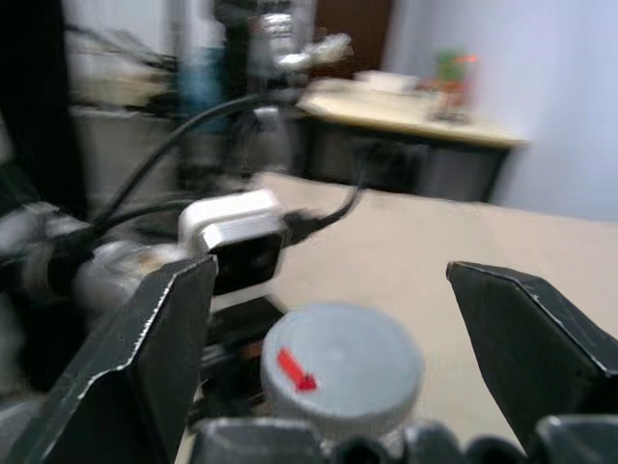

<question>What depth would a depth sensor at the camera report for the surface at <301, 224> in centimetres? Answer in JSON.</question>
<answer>{"answer_cm": 20.1}</answer>
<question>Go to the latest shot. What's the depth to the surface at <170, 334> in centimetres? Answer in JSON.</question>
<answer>{"answer_cm": 6.9}</answer>
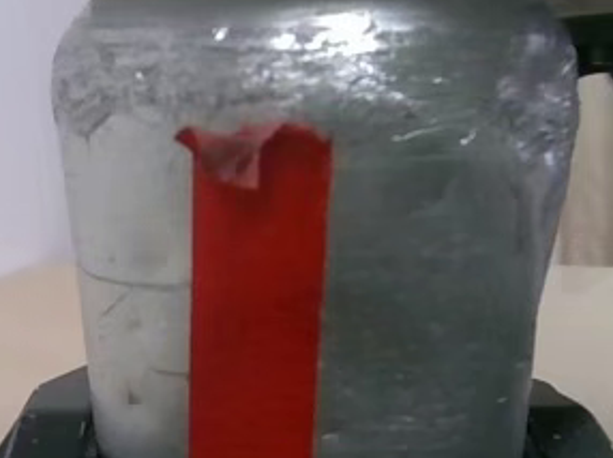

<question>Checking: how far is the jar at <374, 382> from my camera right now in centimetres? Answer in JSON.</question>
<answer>{"answer_cm": 6.2}</answer>
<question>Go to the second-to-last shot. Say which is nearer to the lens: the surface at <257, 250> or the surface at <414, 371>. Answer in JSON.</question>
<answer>{"answer": "surface at <414, 371>"}</answer>
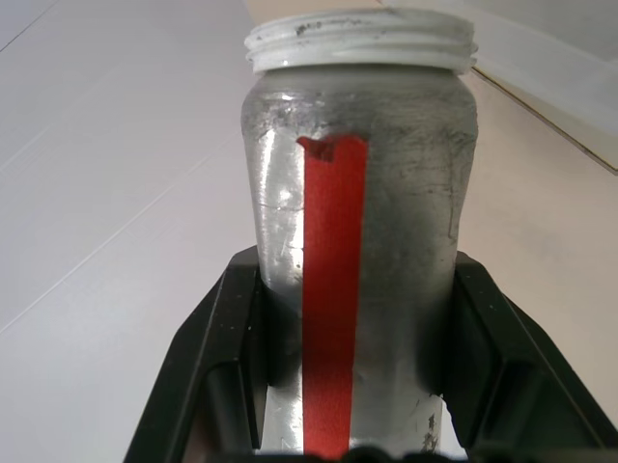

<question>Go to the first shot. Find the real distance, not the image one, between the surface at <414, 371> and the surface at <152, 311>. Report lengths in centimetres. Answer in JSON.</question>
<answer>{"answer_cm": 9.3}</answer>
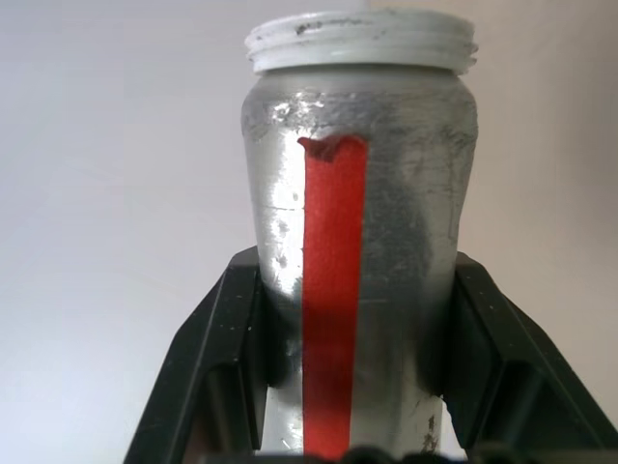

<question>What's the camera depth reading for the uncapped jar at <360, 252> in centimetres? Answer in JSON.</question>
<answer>{"answer_cm": 6.1}</answer>
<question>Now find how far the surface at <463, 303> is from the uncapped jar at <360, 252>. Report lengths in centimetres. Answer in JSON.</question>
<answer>{"answer_cm": 2.4}</answer>
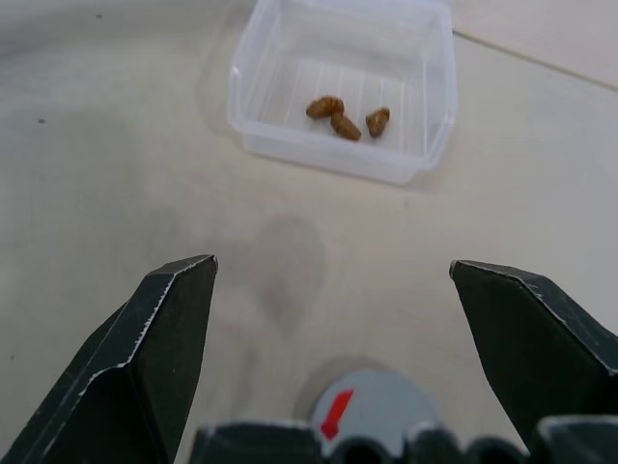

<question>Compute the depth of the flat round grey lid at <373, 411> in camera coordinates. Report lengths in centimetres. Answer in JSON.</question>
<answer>{"answer_cm": 14.7}</answer>
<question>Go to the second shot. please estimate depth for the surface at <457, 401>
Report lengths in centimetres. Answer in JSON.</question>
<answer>{"answer_cm": 6.5}</answer>
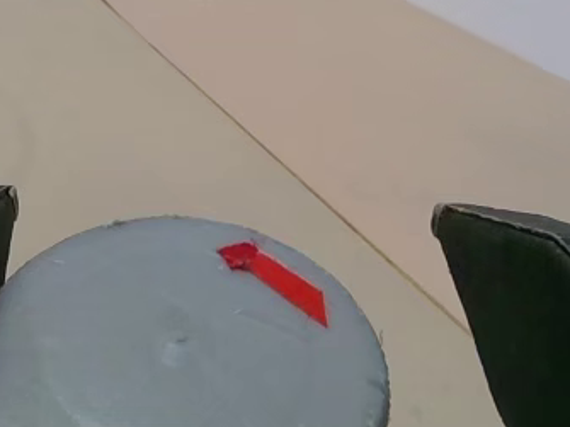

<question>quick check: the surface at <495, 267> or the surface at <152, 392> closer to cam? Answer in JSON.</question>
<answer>{"answer": "surface at <152, 392>"}</answer>
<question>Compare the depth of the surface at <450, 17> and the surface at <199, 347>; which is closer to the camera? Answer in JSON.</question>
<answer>{"answer": "surface at <199, 347>"}</answer>
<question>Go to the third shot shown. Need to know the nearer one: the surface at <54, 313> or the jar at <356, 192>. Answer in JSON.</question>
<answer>{"answer": "jar at <356, 192>"}</answer>
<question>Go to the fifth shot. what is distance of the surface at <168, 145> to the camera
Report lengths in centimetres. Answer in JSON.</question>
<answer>{"answer_cm": 20.6}</answer>
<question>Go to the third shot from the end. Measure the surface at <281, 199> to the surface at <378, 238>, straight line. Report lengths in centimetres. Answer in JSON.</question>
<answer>{"answer_cm": 1.7}</answer>
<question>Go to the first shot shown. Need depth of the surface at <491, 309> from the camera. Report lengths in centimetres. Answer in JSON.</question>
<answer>{"answer_cm": 8.3}</answer>
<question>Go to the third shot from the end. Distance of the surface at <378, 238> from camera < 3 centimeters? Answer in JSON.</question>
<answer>{"answer": false}</answer>
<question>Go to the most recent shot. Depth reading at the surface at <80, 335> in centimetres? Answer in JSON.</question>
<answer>{"answer_cm": 6.9}</answer>
